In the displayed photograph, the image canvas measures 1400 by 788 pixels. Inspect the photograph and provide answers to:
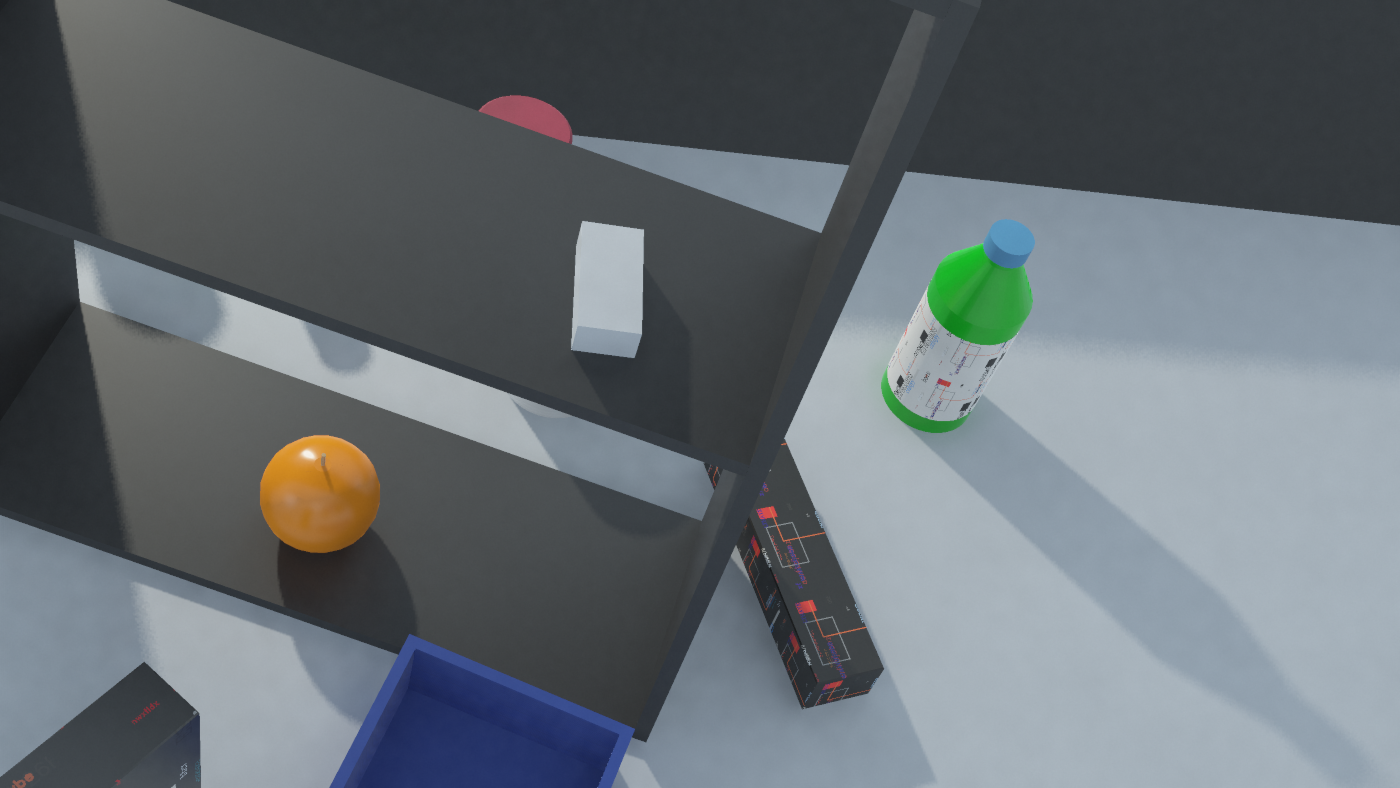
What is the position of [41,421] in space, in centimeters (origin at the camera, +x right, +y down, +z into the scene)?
(-40.3, 1.7, 107.7)

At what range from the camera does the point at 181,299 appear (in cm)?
116.3

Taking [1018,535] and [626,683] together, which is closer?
[626,683]

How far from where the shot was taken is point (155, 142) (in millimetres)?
852

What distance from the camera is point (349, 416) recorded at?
3.698 ft

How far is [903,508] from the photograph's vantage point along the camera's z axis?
1192 millimetres

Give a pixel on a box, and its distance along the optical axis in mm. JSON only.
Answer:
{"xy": [804, 591], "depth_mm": 1094}

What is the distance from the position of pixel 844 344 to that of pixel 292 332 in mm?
388

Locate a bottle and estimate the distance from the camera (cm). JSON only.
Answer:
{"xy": [961, 331], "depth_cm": 114.9}

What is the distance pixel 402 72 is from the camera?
140.1cm

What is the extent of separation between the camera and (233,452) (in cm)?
109.3

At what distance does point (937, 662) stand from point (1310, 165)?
690 millimetres

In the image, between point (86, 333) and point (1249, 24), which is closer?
point (86, 333)

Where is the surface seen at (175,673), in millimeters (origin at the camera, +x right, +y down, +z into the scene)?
(-302, 161, 1011)

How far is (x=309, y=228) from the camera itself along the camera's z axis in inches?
33.13

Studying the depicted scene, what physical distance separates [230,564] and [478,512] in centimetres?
15.5

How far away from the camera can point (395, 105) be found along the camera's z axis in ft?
2.953

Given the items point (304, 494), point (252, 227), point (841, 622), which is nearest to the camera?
point (252, 227)

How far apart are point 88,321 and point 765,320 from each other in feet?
1.626
